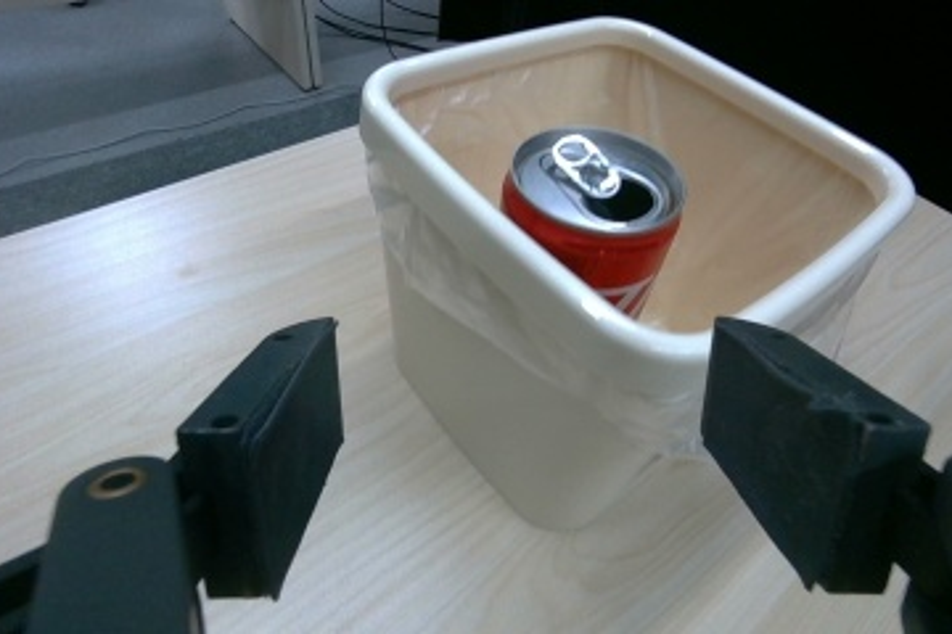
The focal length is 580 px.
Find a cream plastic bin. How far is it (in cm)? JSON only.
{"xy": [556, 384], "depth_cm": 17.9}
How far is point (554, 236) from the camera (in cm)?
16.8
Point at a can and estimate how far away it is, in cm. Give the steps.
Pixel: (591, 191)
Endpoints: (518, 149), (668, 249)
Span in the image = sqrt((668 - 518)^2 + (249 - 149)^2) = 180 px
Real span ≈ 5.6 cm
Depth = focal length * real span / span in the image = 580 * 5.6 / 180 = 18.0 cm
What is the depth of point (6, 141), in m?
1.366
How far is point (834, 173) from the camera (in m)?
0.224
